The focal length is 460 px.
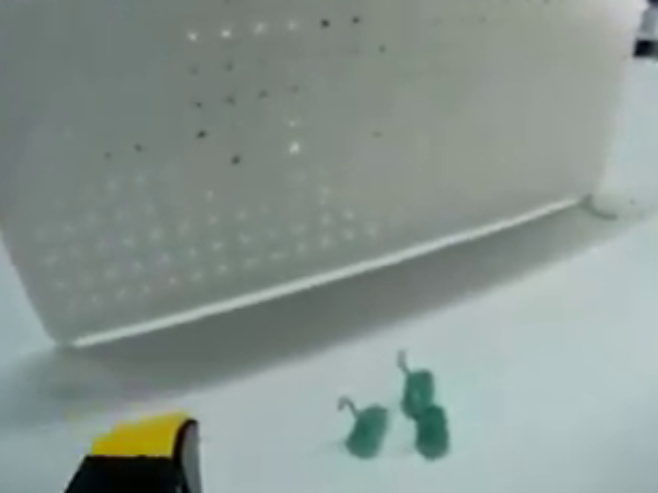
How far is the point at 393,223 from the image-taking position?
1.522ft

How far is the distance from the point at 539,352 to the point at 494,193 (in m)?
0.202

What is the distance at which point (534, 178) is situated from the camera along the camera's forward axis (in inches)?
20.24

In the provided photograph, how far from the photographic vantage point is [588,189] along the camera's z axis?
22.65 inches

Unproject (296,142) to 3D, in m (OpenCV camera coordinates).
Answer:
(-0.028, -0.085, 0.373)

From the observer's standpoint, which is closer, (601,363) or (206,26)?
(206,26)

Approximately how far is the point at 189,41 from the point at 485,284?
362 mm

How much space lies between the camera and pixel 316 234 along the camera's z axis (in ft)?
1.427

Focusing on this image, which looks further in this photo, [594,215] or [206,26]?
[594,215]

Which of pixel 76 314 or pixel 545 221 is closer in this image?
pixel 76 314

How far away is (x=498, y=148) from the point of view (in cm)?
46.1

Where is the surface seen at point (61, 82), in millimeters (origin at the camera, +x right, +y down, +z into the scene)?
(-201, -107, 273)

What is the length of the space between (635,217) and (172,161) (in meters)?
0.593

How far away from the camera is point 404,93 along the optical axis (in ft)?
1.251

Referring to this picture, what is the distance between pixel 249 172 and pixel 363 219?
12.8 centimetres

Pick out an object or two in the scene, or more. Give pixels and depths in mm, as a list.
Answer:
- white table (607, 326): 388 mm
- pegboard (264, 91): 337 mm

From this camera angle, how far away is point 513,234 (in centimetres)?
52.4

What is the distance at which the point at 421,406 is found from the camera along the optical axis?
34.5 cm
